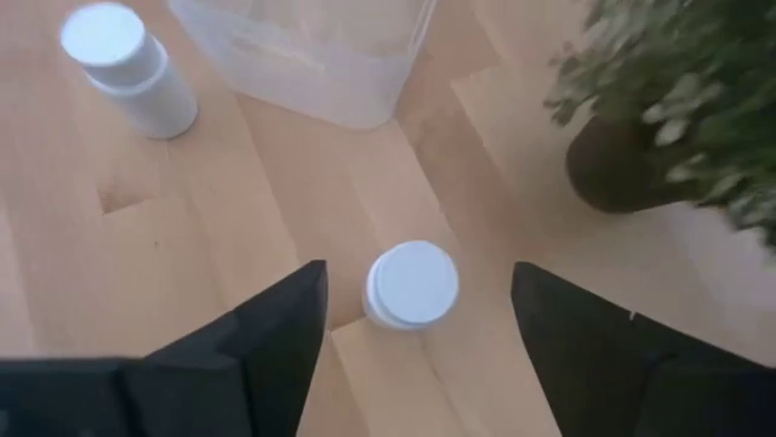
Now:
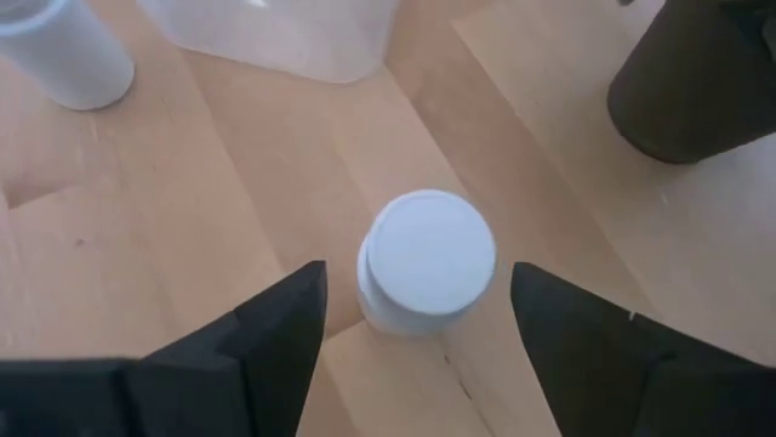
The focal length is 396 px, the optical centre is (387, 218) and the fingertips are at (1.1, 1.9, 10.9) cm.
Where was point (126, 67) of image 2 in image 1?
[193, 106]
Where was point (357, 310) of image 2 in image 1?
[360, 309]
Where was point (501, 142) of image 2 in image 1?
[480, 187]
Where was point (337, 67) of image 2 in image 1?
[357, 118]
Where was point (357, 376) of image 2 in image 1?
[357, 358]
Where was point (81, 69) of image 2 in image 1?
[166, 113]
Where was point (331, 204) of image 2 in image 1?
[346, 227]
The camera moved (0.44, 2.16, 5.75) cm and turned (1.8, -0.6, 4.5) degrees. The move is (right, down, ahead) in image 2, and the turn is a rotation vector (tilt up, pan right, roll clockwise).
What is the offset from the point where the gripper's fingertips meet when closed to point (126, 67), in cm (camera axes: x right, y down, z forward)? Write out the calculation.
Same point in image 1: (193, 106)
Lens distortion: small
Without the rotation = (193, 106) rotated by (-1.8, 0.6, -4.5) degrees = (192, 135)
Parallax in y = 135 - 67 = 68 px
Pixels from centre = 135 - 218 = -83 px
Depth = (focal length * move down - pixels from centre * move ahead) / parallax = (396 * 2.16 - (-83) * 5.75) / 68 = (855.36 - (-477.25)) / 68 = 1332.61 / 68 = 19.6 cm
Right of the camera ≈ -13.1 cm
Down from the camera ≈ -7.6 cm
Offset = (right, down, depth) - fingertips = (-13.1, -7.6, 19.6) - (1.1, 1.9, 10.9) = (-14.2, -9.5, 8.7) cm
Between the fingers? no
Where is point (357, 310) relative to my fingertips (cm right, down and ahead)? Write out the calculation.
Same point in image 1: (360, 309)
Lens distortion: small
Without the rotation = (360, 309) rotated by (-1.8, 0.6, -4.5) degrees = (372, 324)
Parallax in x = 372 - 357 = 15 px
Pixels from centre = 372 - 387 = -15 px
Depth = (focal length * move right - pixels from centre * move ahead) / parallax = (396 * 0.44 - (-15) * 5.75) / 15 = (174.24 - (-86.25)) / 15 = 260.49 / 15 = 17.4 cm
Right of the camera = (x - centre x) * depth / focal length = (357 - 387) * 17.4 / 396 = -1.3 cm
Down from the camera = (y - centre y) * depth / focal length = (310 - 218) * 17.4 / 396 = 4.0 cm
Offset = (right, down, depth) - fingertips = (-1.3, 4.0, 17.4) - (1.1, 1.9, 10.9) = (-2.4, 2.1, 6.5) cm
Between the fingers? no
